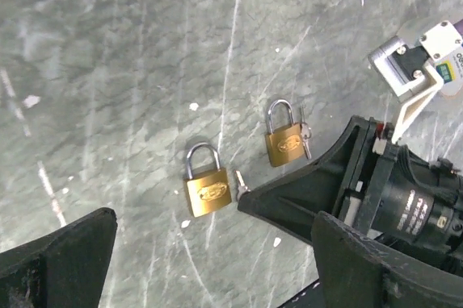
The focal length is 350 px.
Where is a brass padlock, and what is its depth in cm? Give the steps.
Position in the image: (207, 188)
Opposite edges: (196, 143), (213, 211)
Size in the image = sqrt((213 - 196)^2 + (211 - 143)^2) = 70 px
Real size: about 5.7 cm
Depth = focal length * real size / size in the image = 350 * 5.7 / 70 = 28.5 cm
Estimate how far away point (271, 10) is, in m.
0.30
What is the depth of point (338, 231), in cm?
11.6
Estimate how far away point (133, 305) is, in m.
0.27
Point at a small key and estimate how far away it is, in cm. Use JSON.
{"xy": [243, 189], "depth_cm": 31.4}
